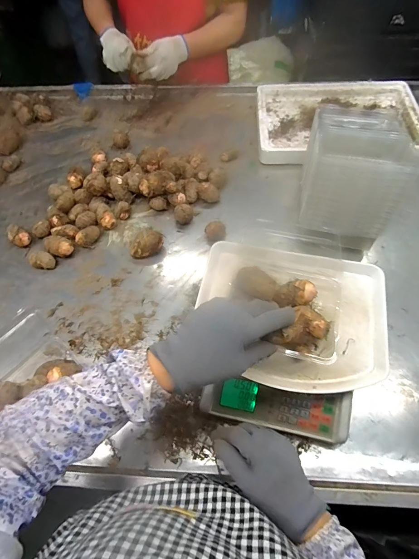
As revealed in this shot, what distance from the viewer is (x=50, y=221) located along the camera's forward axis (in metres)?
0.74

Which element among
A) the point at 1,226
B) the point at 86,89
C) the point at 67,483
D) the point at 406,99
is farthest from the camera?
the point at 86,89

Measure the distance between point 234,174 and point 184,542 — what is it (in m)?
0.79

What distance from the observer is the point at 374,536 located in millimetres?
536

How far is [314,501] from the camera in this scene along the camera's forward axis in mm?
346

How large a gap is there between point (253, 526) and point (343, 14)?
1254 millimetres

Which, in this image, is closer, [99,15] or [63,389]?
[63,389]

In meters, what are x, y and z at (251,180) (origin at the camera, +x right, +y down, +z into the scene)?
(0.115, -0.270, 0.832)

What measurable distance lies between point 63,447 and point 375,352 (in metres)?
0.43

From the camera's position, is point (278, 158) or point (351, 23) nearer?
point (278, 158)

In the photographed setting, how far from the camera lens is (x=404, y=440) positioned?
0.51m

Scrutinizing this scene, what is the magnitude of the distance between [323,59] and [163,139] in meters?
0.61

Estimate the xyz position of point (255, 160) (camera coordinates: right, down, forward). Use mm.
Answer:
(130, -339, 871)

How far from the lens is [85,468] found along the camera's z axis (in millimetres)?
493

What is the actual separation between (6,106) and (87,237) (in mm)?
765

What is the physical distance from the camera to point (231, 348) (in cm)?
32.7

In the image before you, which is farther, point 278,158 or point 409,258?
point 278,158

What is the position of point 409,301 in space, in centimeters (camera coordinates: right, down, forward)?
(41.7, 4.6, 63.8)

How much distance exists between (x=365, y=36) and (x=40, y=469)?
1.33 meters

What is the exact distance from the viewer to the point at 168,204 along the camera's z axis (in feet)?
2.50

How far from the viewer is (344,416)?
0.47 metres

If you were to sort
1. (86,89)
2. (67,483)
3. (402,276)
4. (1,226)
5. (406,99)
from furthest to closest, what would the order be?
(86,89), (406,99), (1,226), (402,276), (67,483)

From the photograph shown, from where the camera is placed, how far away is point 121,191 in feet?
2.48
